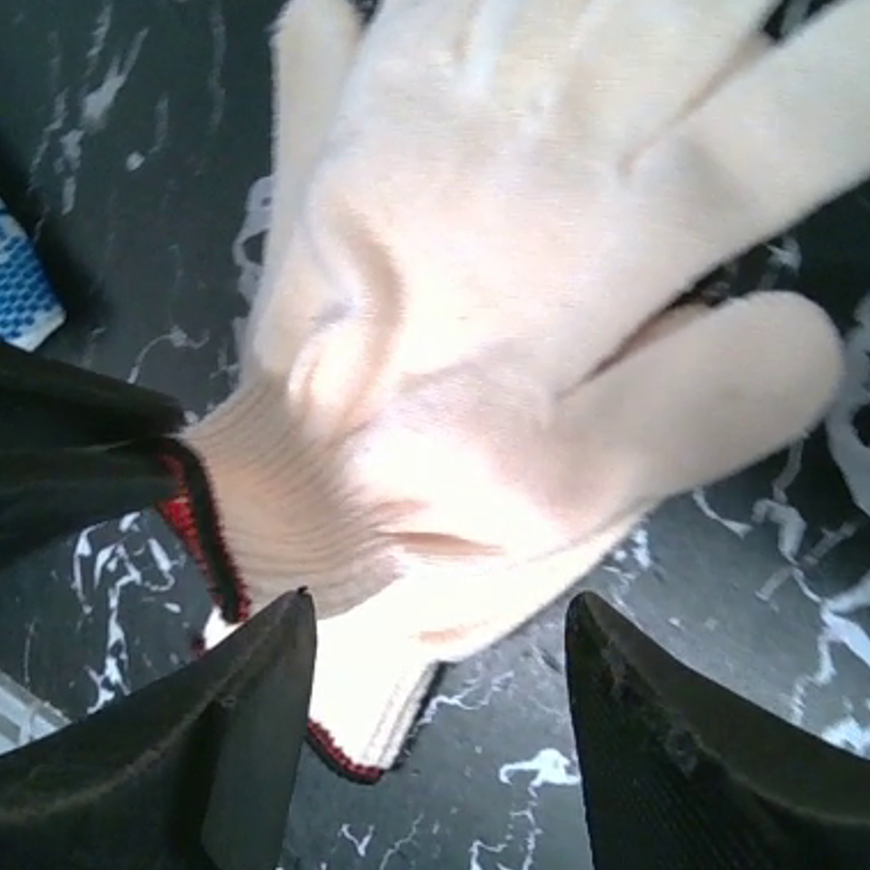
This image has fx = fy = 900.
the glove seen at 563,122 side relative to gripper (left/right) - right
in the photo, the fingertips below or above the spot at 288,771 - above
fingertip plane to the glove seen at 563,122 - 10.6 cm
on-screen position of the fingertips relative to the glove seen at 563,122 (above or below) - below
